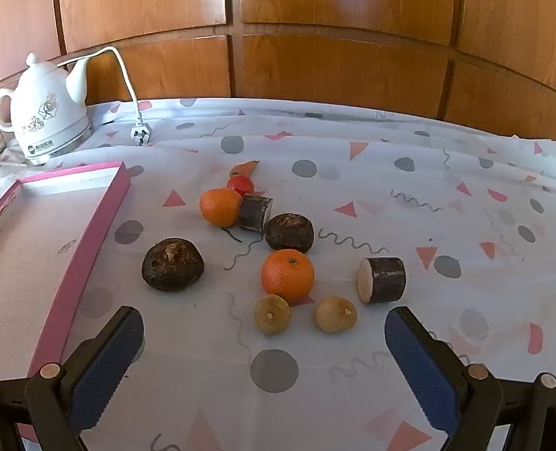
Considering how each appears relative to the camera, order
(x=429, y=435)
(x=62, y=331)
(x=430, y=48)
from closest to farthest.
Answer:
(x=429, y=435)
(x=62, y=331)
(x=430, y=48)

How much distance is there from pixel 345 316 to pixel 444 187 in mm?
255

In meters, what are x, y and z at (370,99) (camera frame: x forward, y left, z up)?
(0.473, -0.167, 0.222)

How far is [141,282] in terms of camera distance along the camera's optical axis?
0.22 metres

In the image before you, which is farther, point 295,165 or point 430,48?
point 430,48

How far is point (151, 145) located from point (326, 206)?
251 mm

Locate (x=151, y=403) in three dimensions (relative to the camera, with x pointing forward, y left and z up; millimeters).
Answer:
(146, 76, -110)

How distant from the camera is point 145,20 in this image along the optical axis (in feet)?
1.30

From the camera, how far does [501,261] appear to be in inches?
9.78

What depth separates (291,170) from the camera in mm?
357

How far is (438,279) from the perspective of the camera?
235 mm

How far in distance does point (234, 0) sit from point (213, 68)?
0.13 m

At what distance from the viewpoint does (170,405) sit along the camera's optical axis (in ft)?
0.48

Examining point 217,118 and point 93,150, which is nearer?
point 93,150

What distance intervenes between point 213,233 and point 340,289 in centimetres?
12.5

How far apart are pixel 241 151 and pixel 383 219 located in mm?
199

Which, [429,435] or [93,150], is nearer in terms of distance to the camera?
[429,435]

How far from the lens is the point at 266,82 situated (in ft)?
1.55

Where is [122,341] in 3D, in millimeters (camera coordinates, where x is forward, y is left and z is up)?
(87, 53, -41)

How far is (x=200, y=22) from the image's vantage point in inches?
15.93

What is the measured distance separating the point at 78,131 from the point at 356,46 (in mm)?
506

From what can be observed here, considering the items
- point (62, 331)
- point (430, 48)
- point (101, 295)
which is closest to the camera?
point (62, 331)

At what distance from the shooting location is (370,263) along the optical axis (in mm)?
206
